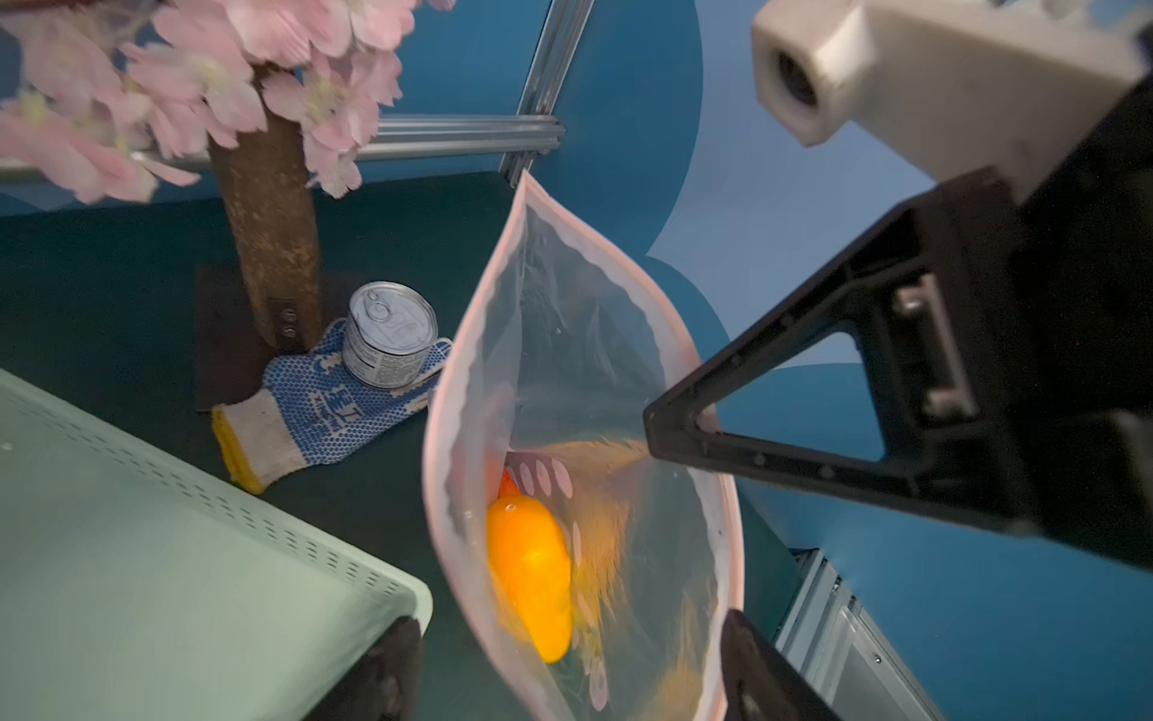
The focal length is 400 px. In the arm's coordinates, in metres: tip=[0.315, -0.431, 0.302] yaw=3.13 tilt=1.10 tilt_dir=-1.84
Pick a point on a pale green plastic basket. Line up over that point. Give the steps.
Pale green plastic basket: pixel (187, 561)
Going straight down, the gripper lands at: (405, 655)
Offset right in the picture ≈ -0.155 m
Offset up in the picture ≈ 0.050 m
Picture right, in the arm's axes = (cos(yaw), sin(yaw)) = (cos(3.13), sin(3.13)) = (-1.000, 0.012)
Picture up, in the arm's axes = (-sin(yaw), cos(yaw)) = (-0.012, -1.000)
Move = offset right · picture right + offset up · picture up = -0.155 · (-1.000, 0.012) + 0.050 · (-0.012, -1.000) = (0.154, -0.052) m
New position = tip + move = (0.315, -0.431) + (0.154, -0.052) = (0.469, -0.483) m
Distance to move = √(0.154² + (-0.052)²) = 0.163 m
Lined up already (within 0.02 m)? 0.163 ≥ 0.02, so no
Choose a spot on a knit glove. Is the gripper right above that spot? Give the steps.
Knit glove: pixel (311, 417)
Going straight down, the gripper lands at: (405, 655)
Offset right in the picture ≈ -0.110 m
Offset up in the picture ≈ 0.159 m
Picture right, in the arm's axes = (cos(yaw), sin(yaw)) = (cos(3.13), sin(3.13)) = (-1.000, 0.012)
Picture up, in the arm's axes = (-sin(yaw), cos(yaw)) = (-0.012, -1.000)
Move = offset right · picture right + offset up · picture up = -0.110 · (-1.000, 0.012) + 0.159 · (-0.012, -1.000) = (0.108, -0.160) m
New position = tip + move = (0.315, -0.431) + (0.108, -0.160) = (0.423, -0.591) m
Distance to move = √(0.108² + (-0.160)²) = 0.193 m
Lined up (within 0.02 m)? 0.193 ≥ 0.02, so no
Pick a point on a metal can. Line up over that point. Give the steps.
Metal can: pixel (389, 336)
Going straight down, the gripper lands at: (405, 655)
Offset right in the picture ≈ -0.066 m
Offset up in the picture ≈ 0.212 m
Picture right, in the arm's axes = (cos(yaw), sin(yaw)) = (cos(3.13), sin(3.13)) = (-1.000, 0.012)
Picture up, in the arm's axes = (-sin(yaw), cos(yaw)) = (-0.012, -1.000)
Move = offset right · picture right + offset up · picture up = -0.066 · (-1.000, 0.012) + 0.212 · (-0.012, -1.000) = (0.063, -0.213) m
New position = tip + move = (0.315, -0.431) + (0.063, -0.213) = (0.378, -0.644) m
Distance to move = √(0.063² + (-0.213)²) = 0.222 m
Lined up already (within 0.02 m)? 0.222 ≥ 0.02, so no
